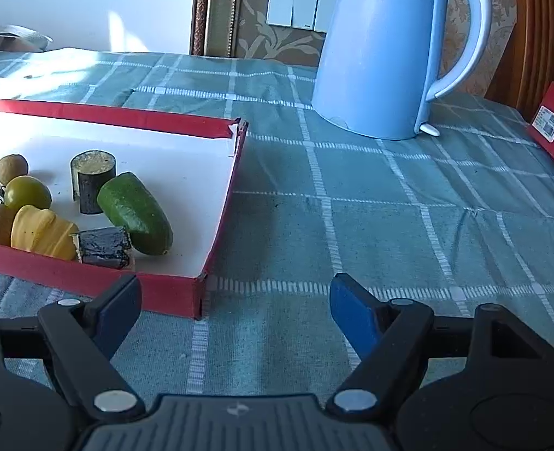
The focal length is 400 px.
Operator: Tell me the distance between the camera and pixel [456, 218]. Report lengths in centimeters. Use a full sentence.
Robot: From the look of it, pixel [456, 218] is 34.7 cm from the camera.
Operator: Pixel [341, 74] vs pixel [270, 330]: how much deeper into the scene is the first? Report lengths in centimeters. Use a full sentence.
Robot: How much farther pixel [341, 74] is than pixel [270, 330] from the camera: 22.6 cm.
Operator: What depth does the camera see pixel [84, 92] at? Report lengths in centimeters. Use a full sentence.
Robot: Looking through the camera, pixel [84, 92] is about 45.7 cm away.
